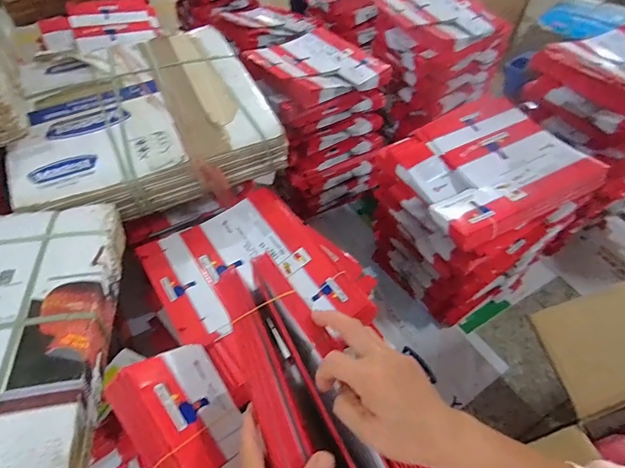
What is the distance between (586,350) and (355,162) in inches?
30.68

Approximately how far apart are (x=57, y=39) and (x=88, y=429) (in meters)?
1.192

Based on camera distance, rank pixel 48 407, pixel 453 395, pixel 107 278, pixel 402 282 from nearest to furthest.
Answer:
pixel 48 407 → pixel 107 278 → pixel 453 395 → pixel 402 282

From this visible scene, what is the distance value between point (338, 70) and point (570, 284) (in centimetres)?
96.2

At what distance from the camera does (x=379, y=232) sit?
116.7 cm

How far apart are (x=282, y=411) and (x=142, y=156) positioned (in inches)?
22.07

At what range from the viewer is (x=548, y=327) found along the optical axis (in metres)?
0.744

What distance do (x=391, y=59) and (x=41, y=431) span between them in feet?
4.473

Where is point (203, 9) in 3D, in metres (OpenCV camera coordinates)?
(-0.486, -1.000, 1.649)

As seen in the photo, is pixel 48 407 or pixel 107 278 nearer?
pixel 48 407

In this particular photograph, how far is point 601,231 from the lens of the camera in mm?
1289

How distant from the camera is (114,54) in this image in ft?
2.881

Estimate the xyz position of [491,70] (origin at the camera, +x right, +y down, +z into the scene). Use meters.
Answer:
(0.629, -0.578, 1.368)

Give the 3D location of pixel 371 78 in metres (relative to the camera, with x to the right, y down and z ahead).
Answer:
(0.160, -0.428, 1.047)

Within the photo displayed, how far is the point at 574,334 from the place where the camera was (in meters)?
0.746

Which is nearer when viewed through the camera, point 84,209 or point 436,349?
point 84,209

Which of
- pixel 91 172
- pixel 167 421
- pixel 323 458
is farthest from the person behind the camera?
pixel 91 172

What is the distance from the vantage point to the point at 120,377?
1.310 ft

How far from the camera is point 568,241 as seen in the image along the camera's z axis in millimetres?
1308

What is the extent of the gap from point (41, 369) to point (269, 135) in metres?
0.551

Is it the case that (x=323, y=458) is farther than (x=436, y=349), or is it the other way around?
(x=436, y=349)

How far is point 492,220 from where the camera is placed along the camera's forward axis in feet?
2.444

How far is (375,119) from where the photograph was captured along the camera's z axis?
1.179 meters
